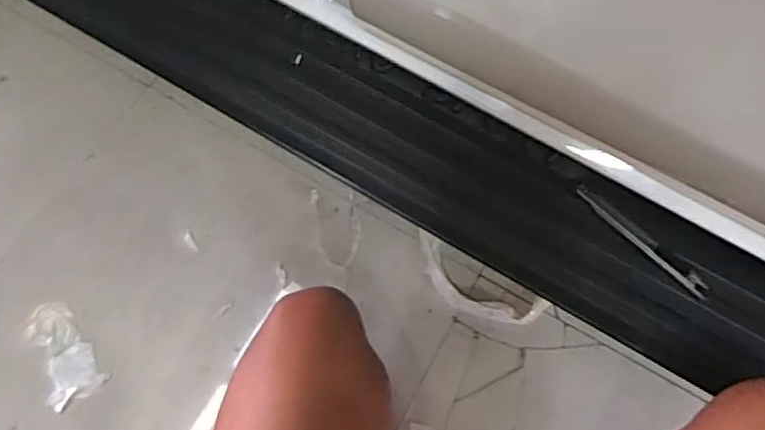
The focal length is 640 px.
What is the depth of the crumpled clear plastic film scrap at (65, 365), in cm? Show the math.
Opposite edges: (38, 306), (80, 398)
Real size ≈ 13.9 cm
Size in pixels = √((80 - 38)² + (398 - 306)²) = 101 px
Distance = focal length × real size / size in pixels = 640 × 13.9 / 101 = 88.1 cm
